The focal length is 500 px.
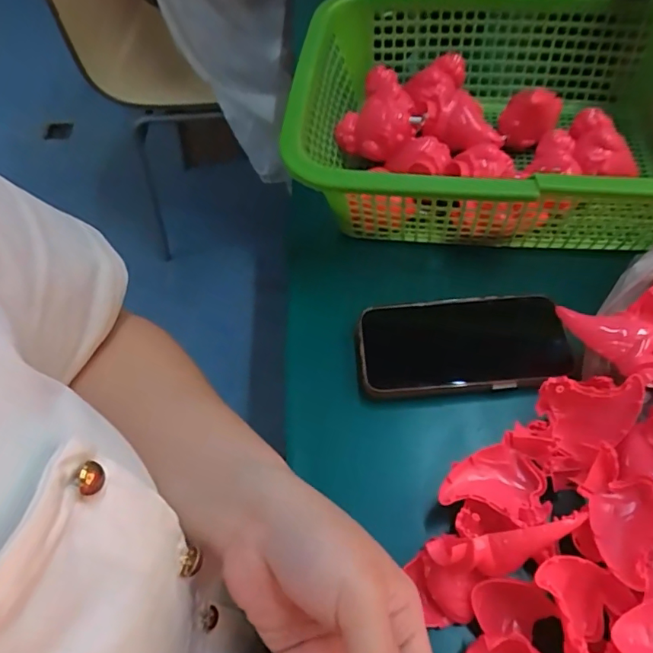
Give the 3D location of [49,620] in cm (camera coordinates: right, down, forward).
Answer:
(-9.0, 9.7, 16.6)

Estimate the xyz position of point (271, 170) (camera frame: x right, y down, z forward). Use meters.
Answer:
(-0.110, -0.320, 1.112)

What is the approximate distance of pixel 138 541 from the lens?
7.86 inches

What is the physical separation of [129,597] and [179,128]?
1.68m

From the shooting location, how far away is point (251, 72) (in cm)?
103.1

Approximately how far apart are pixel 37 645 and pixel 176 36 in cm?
112.5

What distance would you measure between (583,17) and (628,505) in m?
0.42

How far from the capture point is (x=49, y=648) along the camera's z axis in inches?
6.49

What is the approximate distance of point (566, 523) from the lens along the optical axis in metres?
0.23

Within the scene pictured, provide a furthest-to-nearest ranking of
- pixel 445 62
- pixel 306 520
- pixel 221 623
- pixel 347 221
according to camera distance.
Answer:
pixel 445 62, pixel 347 221, pixel 221 623, pixel 306 520

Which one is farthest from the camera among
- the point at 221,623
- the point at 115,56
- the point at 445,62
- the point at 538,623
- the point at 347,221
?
the point at 115,56

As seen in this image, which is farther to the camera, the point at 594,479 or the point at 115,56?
the point at 115,56

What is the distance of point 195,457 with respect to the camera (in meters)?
0.26

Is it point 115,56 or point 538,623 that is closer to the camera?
point 538,623

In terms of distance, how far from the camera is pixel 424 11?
48.7 cm

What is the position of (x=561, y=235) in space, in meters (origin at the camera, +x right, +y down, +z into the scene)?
(0.180, -0.068, 0.378)

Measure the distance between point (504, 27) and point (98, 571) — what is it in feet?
1.73

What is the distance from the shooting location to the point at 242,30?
38.56 inches

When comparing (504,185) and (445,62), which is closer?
(504,185)

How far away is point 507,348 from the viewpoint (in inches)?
18.68

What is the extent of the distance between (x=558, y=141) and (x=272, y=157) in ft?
2.56

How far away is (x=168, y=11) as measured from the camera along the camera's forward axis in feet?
3.35

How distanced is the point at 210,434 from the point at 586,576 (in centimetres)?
21.4
